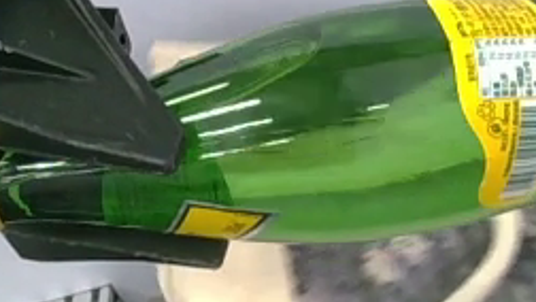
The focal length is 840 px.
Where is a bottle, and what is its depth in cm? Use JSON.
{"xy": [439, 111], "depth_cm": 22.1}
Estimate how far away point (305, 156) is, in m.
0.221
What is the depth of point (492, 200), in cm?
23.6
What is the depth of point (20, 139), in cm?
22.0
